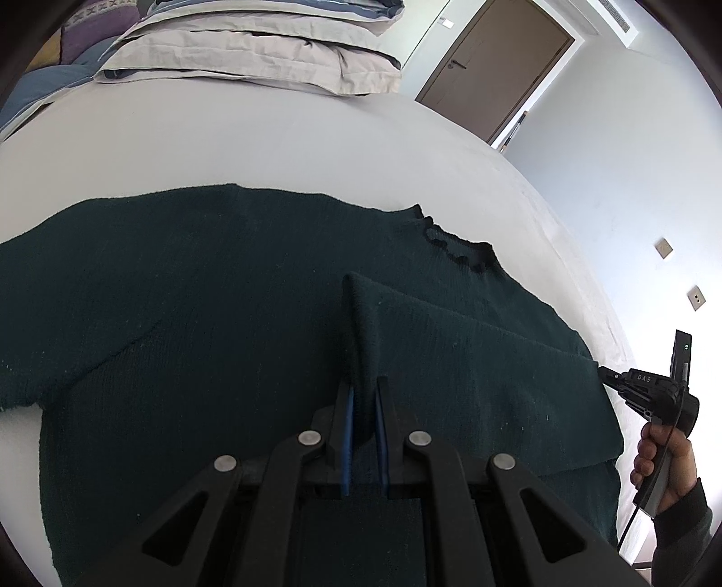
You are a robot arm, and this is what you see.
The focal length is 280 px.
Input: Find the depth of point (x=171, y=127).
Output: 7.7 inches
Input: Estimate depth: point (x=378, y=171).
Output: 11.4 inches
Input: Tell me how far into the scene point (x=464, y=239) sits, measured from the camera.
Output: 10.4 inches
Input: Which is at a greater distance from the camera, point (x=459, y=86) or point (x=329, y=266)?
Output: point (x=459, y=86)
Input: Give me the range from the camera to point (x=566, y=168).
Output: 54.0 inches
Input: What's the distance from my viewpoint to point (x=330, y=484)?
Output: 2.5 inches
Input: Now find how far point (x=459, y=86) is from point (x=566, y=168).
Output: 44.4 inches
